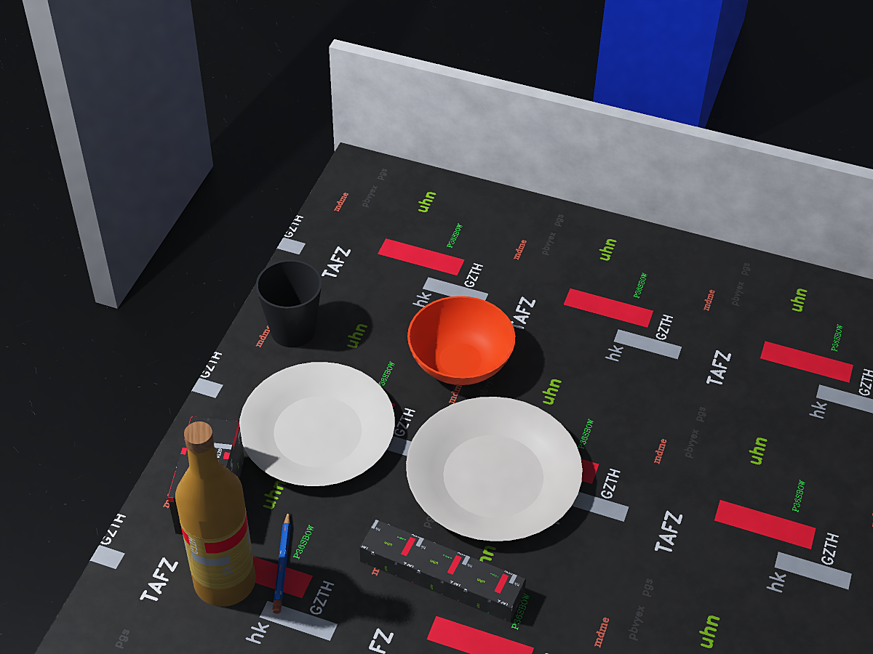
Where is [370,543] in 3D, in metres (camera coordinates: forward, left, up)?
(1.815, 0.080, -0.265)

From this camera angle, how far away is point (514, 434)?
6.435 ft

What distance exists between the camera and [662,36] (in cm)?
335.9

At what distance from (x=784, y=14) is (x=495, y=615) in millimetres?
2695

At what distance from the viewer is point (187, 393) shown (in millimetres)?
3158

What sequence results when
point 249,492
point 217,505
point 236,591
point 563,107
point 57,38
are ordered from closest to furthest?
point 217,505, point 236,591, point 249,492, point 563,107, point 57,38

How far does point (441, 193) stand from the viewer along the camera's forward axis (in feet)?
7.431

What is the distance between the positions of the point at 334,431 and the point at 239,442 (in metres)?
0.135

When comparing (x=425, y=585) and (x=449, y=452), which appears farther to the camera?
(x=449, y=452)

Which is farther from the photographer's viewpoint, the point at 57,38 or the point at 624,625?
the point at 57,38

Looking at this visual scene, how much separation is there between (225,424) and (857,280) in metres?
0.943

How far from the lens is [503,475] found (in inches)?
75.62

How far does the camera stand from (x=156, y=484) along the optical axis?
6.265ft

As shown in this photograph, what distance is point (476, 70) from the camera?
386.4cm

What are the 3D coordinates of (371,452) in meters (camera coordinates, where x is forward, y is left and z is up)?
(1.928, 0.085, -0.163)

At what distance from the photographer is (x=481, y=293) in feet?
6.997

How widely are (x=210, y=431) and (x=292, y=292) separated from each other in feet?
1.663
